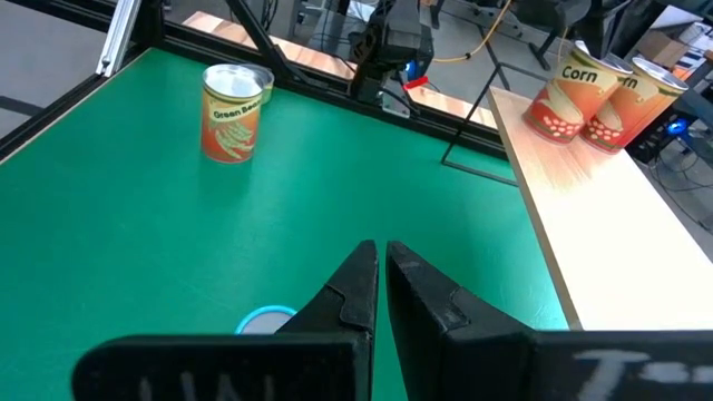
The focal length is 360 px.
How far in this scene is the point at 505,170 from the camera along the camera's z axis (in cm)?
64.2

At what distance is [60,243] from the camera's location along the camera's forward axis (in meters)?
0.327

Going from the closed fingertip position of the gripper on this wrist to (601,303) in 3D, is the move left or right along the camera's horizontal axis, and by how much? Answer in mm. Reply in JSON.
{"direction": "right", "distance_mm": 170}

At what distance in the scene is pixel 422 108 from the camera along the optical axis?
2.173 feet

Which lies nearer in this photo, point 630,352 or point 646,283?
point 630,352

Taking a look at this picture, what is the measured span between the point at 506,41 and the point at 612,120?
390.2 centimetres

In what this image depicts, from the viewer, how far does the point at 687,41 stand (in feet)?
11.427

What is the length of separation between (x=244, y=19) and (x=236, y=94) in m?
0.218

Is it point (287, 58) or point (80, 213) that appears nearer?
point (80, 213)

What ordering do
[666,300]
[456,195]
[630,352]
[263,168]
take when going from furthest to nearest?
[456,195] > [263,168] > [666,300] > [630,352]

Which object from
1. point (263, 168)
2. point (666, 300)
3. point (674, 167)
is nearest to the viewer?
point (666, 300)

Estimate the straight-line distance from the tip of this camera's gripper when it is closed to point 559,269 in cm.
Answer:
23.2

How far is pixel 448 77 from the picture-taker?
2847 mm

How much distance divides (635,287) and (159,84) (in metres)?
0.612

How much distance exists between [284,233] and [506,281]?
280 millimetres

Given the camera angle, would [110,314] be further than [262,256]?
No

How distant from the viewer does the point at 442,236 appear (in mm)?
483

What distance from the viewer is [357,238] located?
437mm

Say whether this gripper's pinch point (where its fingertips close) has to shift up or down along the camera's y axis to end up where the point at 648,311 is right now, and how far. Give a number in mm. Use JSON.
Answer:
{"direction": "down", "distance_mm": 67}

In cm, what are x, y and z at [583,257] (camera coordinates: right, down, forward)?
(18.7, 4.7, 30.4)

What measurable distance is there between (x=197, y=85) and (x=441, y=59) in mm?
2823

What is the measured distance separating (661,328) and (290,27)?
2.714 metres

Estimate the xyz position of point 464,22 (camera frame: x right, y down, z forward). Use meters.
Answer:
(1.148, -1.927, 3.968)

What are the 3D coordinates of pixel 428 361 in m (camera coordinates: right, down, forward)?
(0.013, 0.030, 0.068)

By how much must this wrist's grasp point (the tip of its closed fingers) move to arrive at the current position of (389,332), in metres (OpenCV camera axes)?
(0.021, 0.112, 0.257)

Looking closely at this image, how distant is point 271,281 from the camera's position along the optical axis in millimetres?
365

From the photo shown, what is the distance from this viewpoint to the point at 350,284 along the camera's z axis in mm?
78
